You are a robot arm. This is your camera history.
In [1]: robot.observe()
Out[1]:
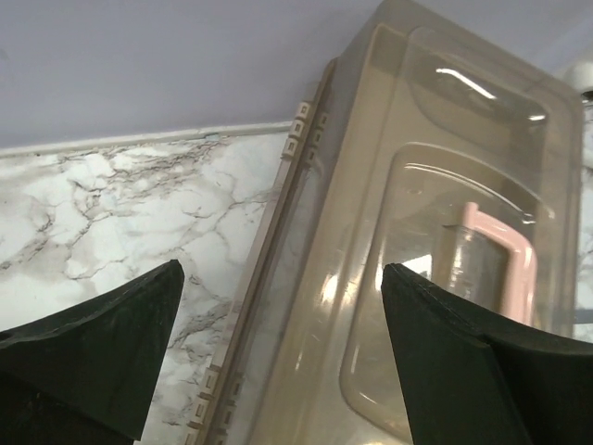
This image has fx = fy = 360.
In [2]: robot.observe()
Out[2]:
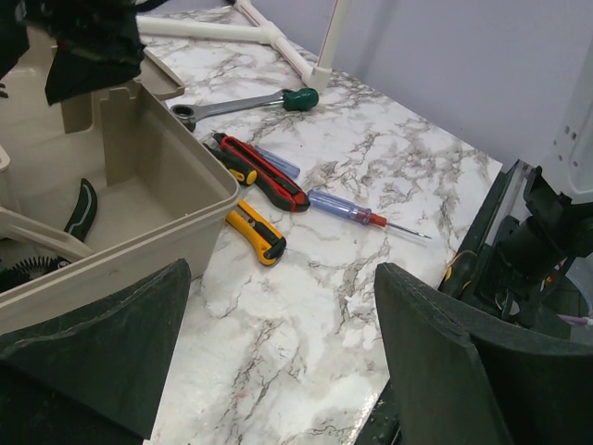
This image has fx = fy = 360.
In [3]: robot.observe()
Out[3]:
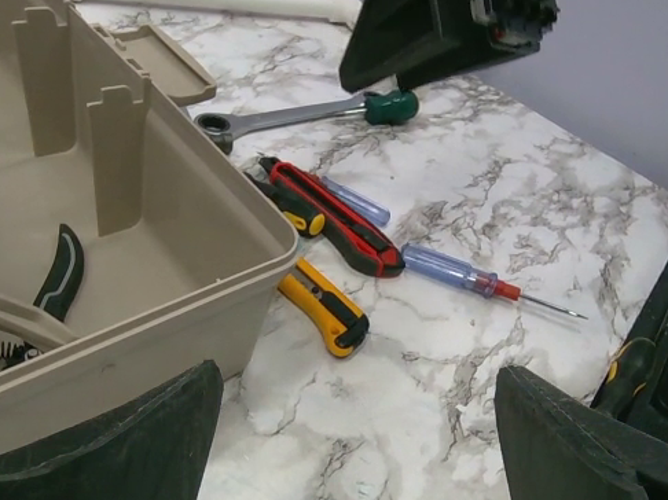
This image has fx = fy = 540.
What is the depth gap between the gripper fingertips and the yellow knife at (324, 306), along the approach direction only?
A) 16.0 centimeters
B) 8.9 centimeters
A) 16.0 centimeters
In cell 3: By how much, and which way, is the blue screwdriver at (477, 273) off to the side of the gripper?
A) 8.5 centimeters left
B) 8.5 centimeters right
B) 8.5 centimeters right
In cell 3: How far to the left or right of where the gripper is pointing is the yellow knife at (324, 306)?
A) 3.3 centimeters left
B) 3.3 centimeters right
A) 3.3 centimeters left
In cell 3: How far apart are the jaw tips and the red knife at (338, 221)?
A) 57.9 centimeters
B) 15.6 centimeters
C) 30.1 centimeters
C) 30.1 centimeters
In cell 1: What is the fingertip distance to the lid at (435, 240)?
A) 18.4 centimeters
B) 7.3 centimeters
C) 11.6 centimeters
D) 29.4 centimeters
C) 11.6 centimeters
